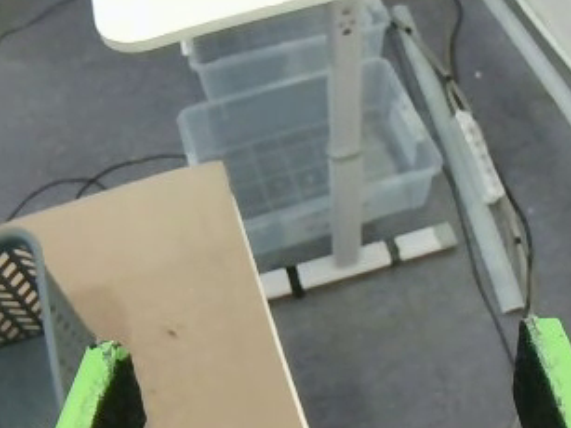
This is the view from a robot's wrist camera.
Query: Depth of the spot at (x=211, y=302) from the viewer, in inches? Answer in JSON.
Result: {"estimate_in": 19.6}
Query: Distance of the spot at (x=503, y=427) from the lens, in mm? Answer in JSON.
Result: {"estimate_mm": 1279}
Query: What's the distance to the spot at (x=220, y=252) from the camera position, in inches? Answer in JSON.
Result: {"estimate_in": 20.4}
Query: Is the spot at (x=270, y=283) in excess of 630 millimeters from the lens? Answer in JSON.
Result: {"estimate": true}
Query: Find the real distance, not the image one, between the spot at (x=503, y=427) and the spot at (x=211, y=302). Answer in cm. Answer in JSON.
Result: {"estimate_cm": 99.2}
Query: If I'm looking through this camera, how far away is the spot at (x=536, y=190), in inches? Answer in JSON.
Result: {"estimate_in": 61.2}
